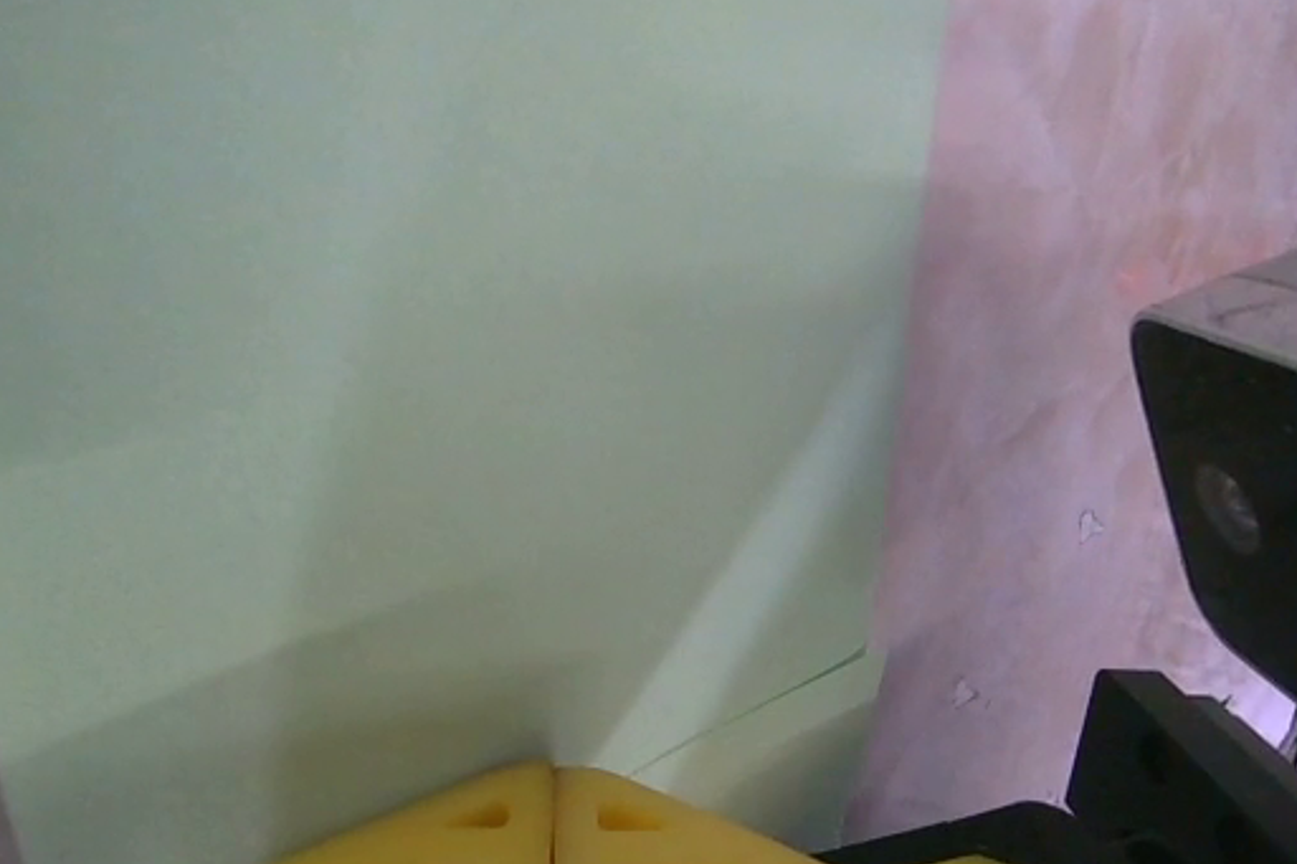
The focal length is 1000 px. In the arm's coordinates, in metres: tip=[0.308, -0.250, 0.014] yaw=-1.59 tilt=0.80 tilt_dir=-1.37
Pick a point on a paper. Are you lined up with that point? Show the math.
Paper: at (376, 241)
Spot straight below the gripper: (536, 808)
Error right in the image ≈ -0.017 m
Error up in the image ≈ 0.055 m
Image right, in the arm's axes = (cos(yaw), sin(yaw)) = (cos(-1.59), sin(-1.59)) = (-0.019, -1.000)
Image up, in the arm's axes = (-sin(yaw), cos(yaw)) = (1.000, -0.019)
Move = error right * image right + error up * image up = -0.017 * (-0.019, -1.000) + 0.055 * (1.000, -0.019) = (0.055, 0.016) m
New position = tip + move = (0.308, -0.250) + (0.055, 0.016) = (0.363, -0.234) m
Distance to move = sqrt(0.055^2 + 0.016^2) = 0.057 m
Lined up (within 0.02 m)? 0.057 >= 0.02, so no
